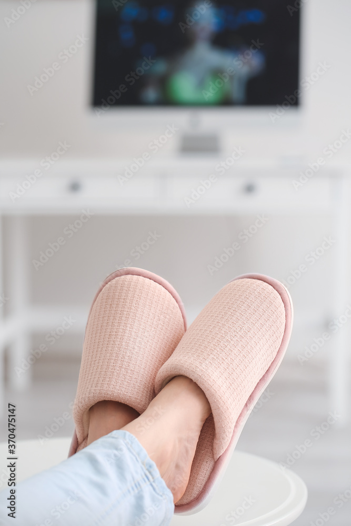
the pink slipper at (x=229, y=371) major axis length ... 251 mm
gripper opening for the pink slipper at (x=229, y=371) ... 99 mm
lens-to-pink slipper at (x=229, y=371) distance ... 773 mm
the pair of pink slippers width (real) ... 204 mm
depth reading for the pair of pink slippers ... 775 mm
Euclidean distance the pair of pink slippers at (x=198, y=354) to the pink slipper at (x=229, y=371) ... 35 mm
